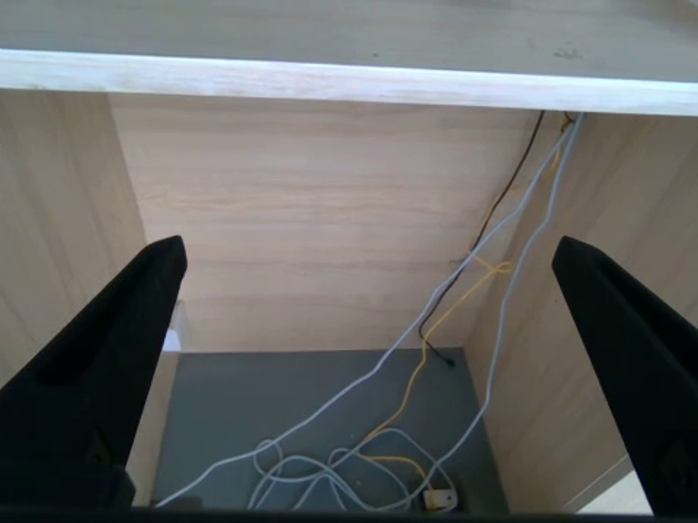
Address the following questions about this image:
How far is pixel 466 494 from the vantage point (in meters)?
1.034

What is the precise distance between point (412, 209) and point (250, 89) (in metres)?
0.734

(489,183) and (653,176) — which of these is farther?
(489,183)

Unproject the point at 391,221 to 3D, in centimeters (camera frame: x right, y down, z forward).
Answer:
(8.5, -7.3, 95.1)

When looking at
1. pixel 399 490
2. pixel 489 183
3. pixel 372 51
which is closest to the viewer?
pixel 372 51

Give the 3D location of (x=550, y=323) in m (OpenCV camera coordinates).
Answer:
(0.362, 0.114, 0.881)

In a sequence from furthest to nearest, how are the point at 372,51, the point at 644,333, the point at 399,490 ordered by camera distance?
the point at 399,490
the point at 372,51
the point at 644,333

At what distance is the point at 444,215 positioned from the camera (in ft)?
3.133

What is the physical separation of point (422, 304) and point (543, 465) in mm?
405

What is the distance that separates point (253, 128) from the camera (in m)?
0.782

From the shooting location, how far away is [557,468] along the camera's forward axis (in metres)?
0.861

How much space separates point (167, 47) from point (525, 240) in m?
0.841

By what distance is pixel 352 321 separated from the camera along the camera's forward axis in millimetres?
1149

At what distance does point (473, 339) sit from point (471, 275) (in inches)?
7.79

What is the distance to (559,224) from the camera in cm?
85.1

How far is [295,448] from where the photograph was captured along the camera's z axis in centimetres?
105.5

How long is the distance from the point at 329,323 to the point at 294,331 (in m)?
0.086

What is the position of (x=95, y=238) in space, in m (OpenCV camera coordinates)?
(-0.346, -0.029, 0.664)

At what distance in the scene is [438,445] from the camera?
3.555 feet

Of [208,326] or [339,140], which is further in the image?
[208,326]

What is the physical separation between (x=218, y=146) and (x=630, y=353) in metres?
0.769

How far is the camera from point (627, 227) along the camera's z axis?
27.57 inches
